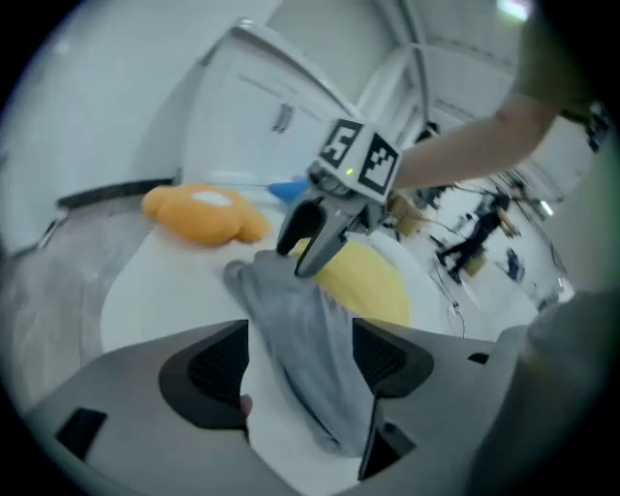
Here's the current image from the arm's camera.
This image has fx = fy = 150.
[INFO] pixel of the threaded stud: Not in frame
[INFO] the spot at pixel (x=321, y=176) depth value (meters): 0.167
[INFO] range to the spot at pixel (x=248, y=169) (meters): 0.540
[INFO] estimated depth of the orange plush cushion at (x=204, y=214) (meters): 0.218
